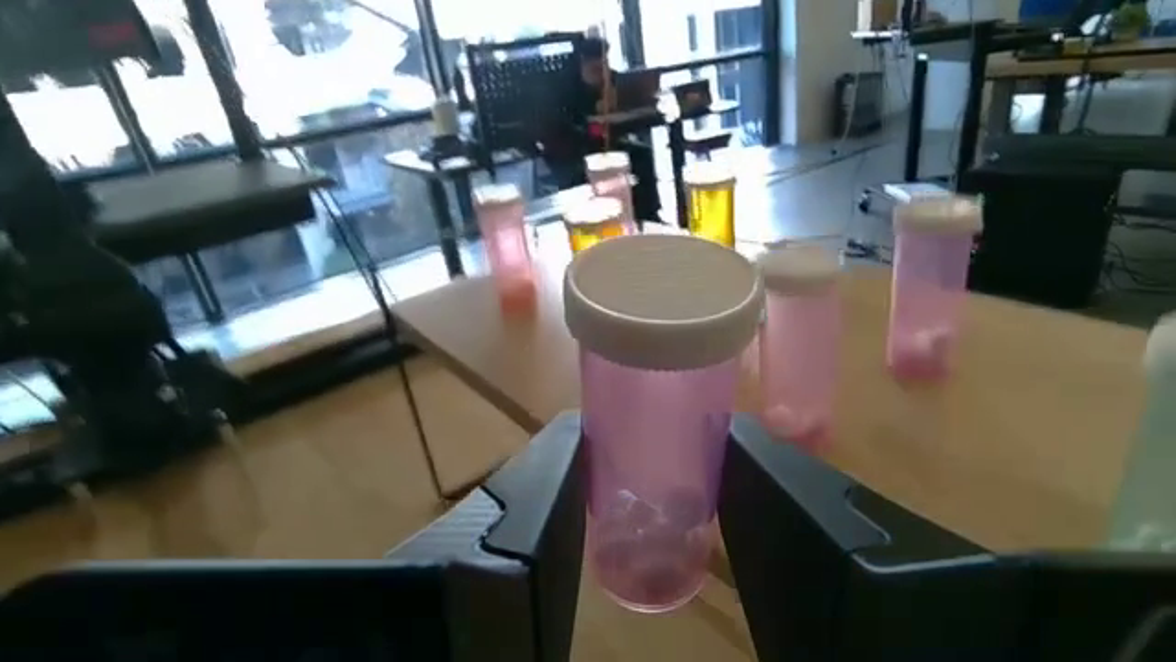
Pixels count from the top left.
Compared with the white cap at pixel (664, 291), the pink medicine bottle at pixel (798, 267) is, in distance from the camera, farther.
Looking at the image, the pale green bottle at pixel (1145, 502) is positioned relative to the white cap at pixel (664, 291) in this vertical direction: down.
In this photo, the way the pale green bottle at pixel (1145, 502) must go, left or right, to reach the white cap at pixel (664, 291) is left.
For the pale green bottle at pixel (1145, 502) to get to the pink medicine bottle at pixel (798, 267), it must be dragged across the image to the left.
